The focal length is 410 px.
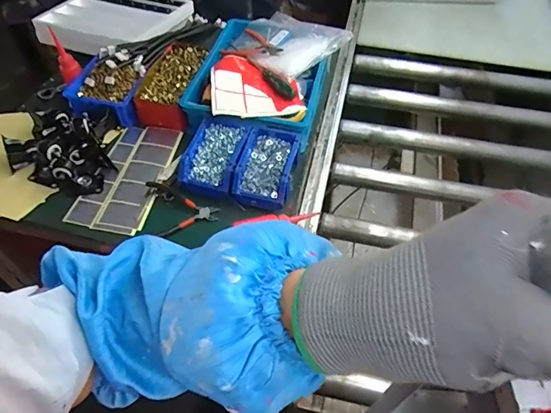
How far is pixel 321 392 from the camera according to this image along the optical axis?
649 mm

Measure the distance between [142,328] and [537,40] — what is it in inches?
59.18

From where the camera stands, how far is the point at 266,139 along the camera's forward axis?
833mm

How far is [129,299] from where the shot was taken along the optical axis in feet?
0.818

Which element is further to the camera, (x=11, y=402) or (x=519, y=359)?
(x=11, y=402)

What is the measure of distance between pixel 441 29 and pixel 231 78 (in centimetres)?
81.8

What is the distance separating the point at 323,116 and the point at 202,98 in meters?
0.304

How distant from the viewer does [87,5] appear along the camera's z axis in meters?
1.056

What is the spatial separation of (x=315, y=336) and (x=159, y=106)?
0.832m

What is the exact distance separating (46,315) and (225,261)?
111mm

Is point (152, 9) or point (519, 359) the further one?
point (152, 9)

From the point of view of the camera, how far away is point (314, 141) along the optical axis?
3.063ft

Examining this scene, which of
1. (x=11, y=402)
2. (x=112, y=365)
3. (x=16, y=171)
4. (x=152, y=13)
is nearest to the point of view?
(x=11, y=402)

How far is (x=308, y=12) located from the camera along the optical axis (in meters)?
1.839

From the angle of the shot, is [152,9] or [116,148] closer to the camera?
[116,148]

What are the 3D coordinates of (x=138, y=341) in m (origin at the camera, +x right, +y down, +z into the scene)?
(-0.083, 0.082, 0.248)

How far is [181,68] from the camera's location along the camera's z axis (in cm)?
98.3

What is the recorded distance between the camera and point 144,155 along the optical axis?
2.894ft

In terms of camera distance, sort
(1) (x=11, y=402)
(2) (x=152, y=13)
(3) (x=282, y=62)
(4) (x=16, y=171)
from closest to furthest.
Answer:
(1) (x=11, y=402) → (4) (x=16, y=171) → (3) (x=282, y=62) → (2) (x=152, y=13)

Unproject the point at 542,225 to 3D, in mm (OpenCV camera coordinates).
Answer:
(92, 6, 141)

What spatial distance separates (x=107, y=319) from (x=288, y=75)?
2.592 ft

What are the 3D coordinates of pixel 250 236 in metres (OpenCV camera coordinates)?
(-0.014, 0.017, 0.226)

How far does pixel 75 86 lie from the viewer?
898mm
